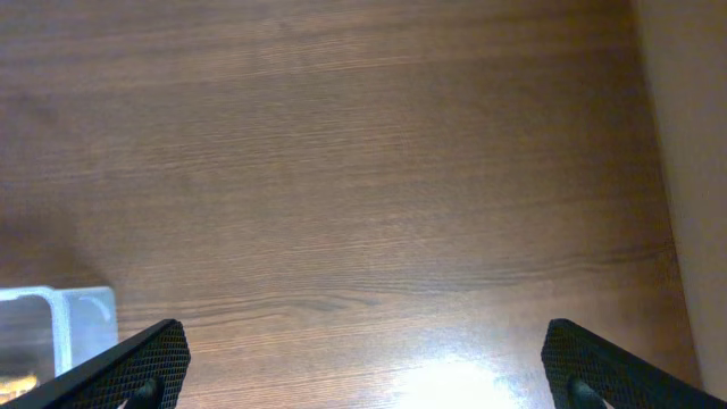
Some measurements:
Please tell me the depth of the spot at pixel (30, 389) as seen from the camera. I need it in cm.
About 36.3 cm from the camera.
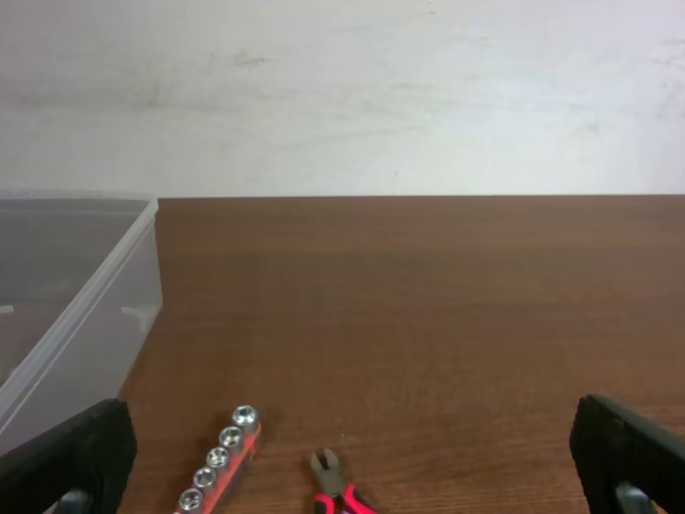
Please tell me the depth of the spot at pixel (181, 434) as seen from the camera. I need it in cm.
About 29.3 cm from the camera.
